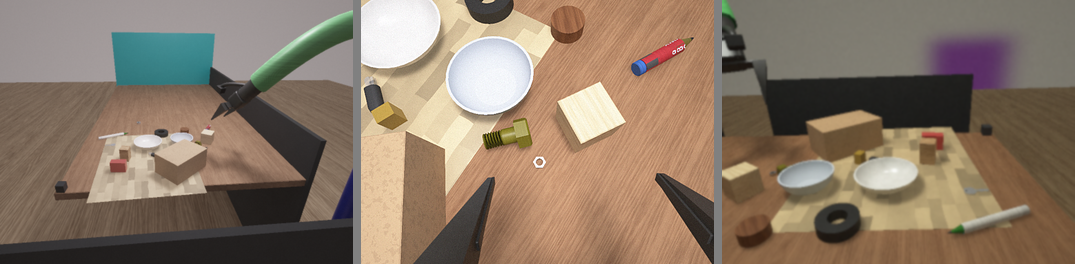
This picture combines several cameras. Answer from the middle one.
Getting the TCP in line with the bowl @ (489, 75) takes 8 cm left and 1 cm up.
Getting the TCP in line with the marker takes 14 cm right and 4 cm up.
In this image, the plug sits on the gripper's left.
